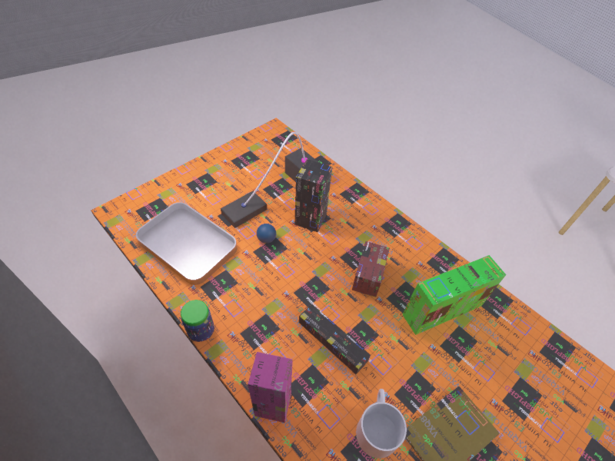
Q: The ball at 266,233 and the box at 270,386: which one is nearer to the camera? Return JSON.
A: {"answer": "box"}
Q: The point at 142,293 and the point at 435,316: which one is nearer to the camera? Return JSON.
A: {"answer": "point at 435,316"}
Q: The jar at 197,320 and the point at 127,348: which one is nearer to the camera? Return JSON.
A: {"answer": "jar at 197,320"}
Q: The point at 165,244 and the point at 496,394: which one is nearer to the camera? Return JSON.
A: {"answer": "point at 496,394"}
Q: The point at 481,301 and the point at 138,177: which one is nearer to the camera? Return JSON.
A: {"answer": "point at 481,301"}
